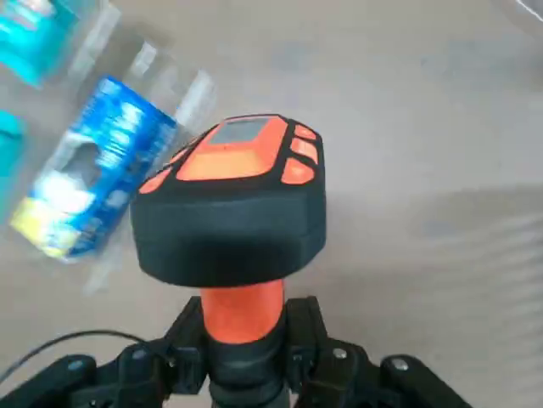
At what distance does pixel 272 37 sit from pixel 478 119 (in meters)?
0.250

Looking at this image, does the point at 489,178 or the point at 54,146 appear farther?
the point at 54,146

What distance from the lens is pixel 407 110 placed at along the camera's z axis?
36.7 cm

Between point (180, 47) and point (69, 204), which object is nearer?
point (69, 204)

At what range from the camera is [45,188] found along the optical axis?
1.046ft

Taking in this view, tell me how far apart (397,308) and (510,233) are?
0.148 meters

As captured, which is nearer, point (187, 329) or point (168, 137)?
point (187, 329)

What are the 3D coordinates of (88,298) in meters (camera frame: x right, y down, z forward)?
(-0.230, 0.113, 0.404)

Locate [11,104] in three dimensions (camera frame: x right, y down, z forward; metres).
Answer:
(-0.333, -0.130, 0.413)

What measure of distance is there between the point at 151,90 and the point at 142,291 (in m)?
0.244

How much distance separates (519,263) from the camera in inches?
14.02

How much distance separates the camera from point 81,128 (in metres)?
0.315

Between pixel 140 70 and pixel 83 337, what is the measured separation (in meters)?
0.336

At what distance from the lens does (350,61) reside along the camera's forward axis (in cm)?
37.2

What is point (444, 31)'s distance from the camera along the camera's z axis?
0.362 meters

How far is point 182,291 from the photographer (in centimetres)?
39.2

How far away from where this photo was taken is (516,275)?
357 mm
